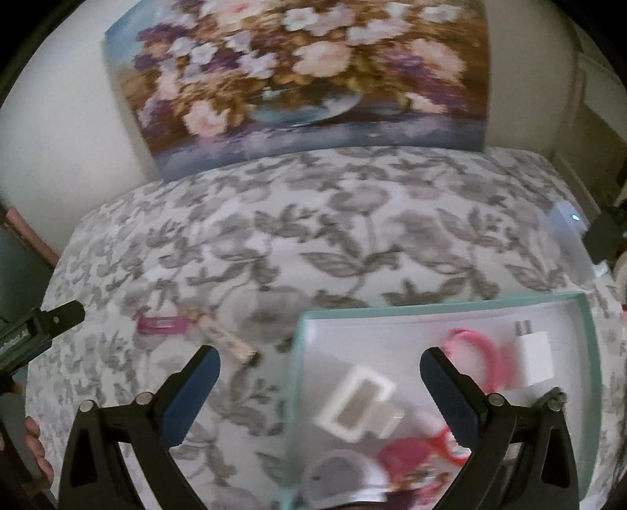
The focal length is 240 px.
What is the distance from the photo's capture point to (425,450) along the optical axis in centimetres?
11.0

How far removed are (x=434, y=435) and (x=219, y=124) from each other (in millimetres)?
466

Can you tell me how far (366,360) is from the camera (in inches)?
7.01

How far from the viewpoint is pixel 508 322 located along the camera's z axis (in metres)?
0.165

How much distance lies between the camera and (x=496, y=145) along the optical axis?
1.004 ft

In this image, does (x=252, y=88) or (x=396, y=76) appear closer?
(x=396, y=76)

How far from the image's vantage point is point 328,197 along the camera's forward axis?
27.6 cm

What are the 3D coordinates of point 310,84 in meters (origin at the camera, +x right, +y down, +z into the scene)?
(-0.011, -0.265, 0.254)

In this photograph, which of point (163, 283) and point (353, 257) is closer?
point (353, 257)

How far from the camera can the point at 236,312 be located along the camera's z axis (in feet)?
0.731

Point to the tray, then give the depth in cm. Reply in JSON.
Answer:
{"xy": [298, 377], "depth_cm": 16.0}

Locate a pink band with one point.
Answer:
(476, 355)

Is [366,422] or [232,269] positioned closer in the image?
[366,422]

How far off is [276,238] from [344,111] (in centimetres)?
21.2

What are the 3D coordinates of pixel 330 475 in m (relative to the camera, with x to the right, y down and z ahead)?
(0.010, 0.150, 0.136)

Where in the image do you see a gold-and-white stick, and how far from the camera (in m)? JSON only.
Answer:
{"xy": [227, 340], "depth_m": 0.190}

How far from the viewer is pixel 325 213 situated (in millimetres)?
265

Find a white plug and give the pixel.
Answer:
[535, 355]

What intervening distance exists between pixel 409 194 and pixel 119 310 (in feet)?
1.375

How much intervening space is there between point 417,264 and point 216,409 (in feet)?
0.753

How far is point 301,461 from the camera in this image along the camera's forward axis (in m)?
0.147
